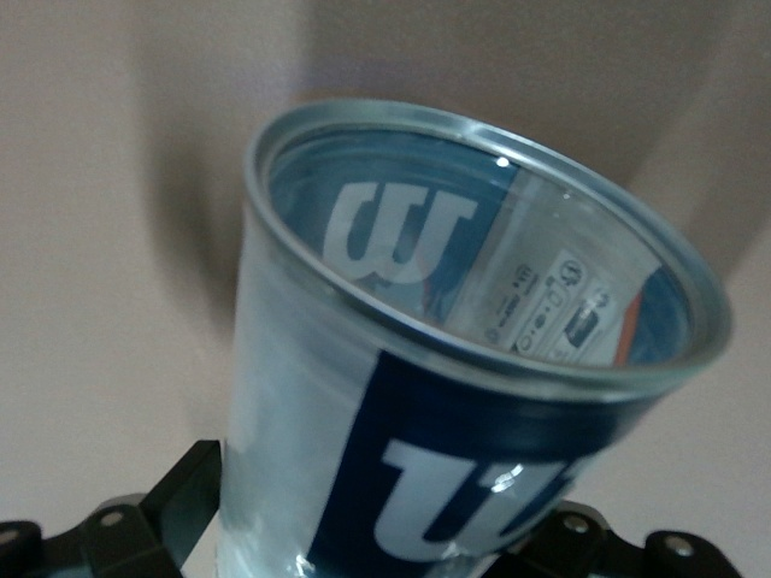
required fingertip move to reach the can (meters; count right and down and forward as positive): 0.03, -0.06, -0.03
